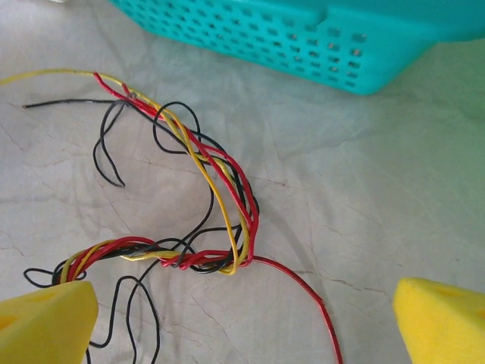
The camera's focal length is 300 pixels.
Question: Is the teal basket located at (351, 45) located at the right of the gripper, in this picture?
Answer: yes

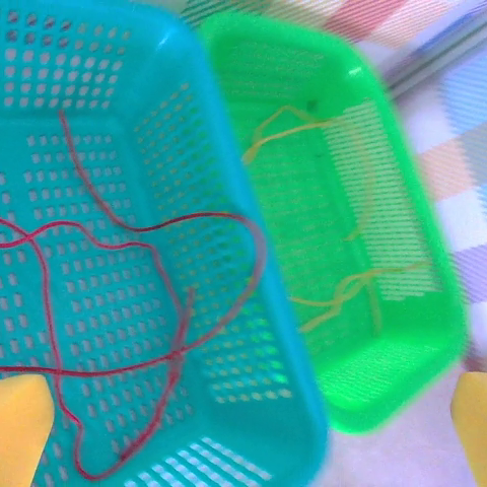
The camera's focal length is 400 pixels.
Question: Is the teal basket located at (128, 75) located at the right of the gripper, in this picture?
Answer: no

